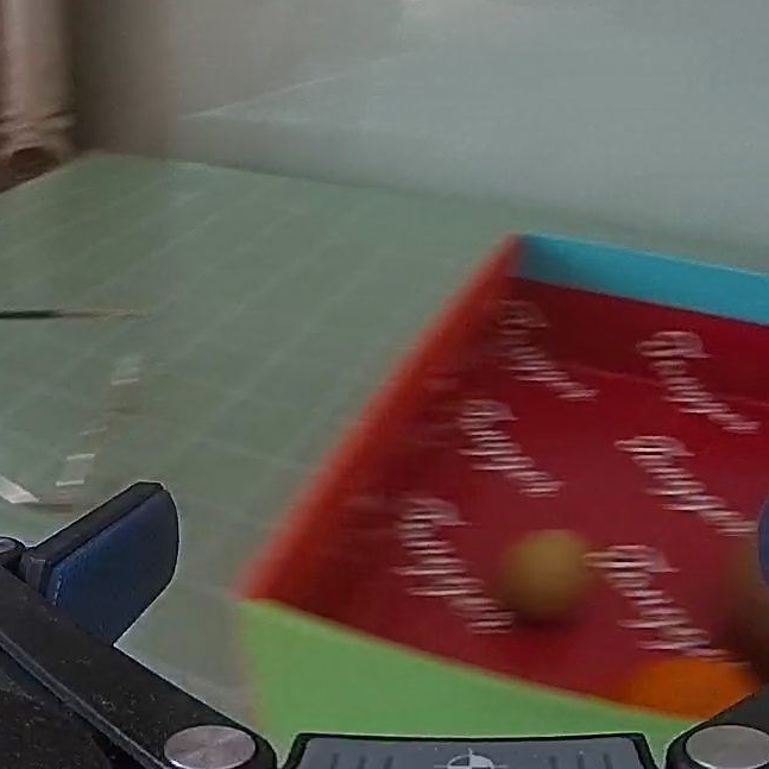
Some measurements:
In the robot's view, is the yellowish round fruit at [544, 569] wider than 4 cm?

No.

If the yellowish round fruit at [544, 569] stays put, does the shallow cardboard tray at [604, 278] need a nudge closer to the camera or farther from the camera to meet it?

closer

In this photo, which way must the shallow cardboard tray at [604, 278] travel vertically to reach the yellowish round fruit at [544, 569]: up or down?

down

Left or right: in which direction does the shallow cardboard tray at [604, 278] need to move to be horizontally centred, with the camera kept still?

left

